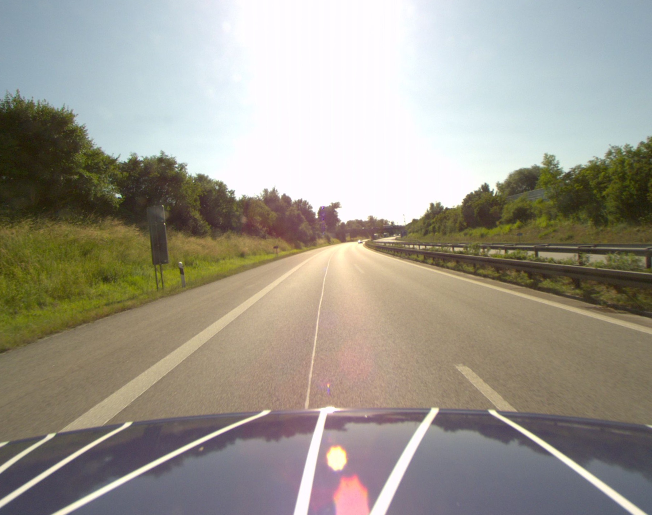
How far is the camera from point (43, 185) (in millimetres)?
15426

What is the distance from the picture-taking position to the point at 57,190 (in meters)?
15.8

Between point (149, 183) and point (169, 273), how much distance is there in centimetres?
1289

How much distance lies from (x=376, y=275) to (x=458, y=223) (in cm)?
6005

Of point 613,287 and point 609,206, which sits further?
point 609,206

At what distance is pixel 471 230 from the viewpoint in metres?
60.5

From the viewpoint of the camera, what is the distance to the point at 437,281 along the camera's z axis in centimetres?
1305

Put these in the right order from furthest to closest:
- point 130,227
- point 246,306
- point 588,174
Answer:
point 588,174 → point 130,227 → point 246,306

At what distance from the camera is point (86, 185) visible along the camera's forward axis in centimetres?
1696

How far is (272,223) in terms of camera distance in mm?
61053

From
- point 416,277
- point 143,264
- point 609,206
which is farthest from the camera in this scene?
point 609,206

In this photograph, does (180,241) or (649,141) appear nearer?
(180,241)

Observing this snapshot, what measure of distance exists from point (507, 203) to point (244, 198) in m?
42.3

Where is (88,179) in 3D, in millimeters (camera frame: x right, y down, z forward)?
(-12115, -3971, 16432)

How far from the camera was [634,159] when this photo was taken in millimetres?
28305

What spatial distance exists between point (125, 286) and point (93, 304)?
8.80 ft

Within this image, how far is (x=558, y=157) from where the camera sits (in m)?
37.2

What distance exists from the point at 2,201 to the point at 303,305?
1729cm

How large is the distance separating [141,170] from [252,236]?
62.1 ft

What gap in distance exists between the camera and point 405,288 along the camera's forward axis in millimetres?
11278

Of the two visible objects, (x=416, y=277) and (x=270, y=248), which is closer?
(x=416, y=277)

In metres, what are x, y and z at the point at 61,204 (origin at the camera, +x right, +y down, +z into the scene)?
(-13.69, -2.75, 16.72)

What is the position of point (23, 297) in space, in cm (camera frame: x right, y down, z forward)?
(-891, 115, 960)
